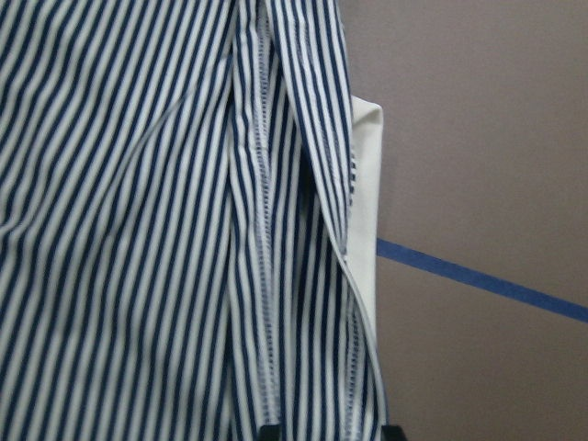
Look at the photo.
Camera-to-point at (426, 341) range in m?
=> 0.232 m
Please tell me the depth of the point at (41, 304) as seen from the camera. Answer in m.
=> 0.171 m
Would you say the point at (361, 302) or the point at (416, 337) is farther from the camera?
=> The point at (416, 337)
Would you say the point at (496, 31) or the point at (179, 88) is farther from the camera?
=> The point at (496, 31)
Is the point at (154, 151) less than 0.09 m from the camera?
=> No
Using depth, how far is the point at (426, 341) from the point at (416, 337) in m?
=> 0.007 m
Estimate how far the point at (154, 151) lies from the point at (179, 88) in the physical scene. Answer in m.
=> 0.033 m
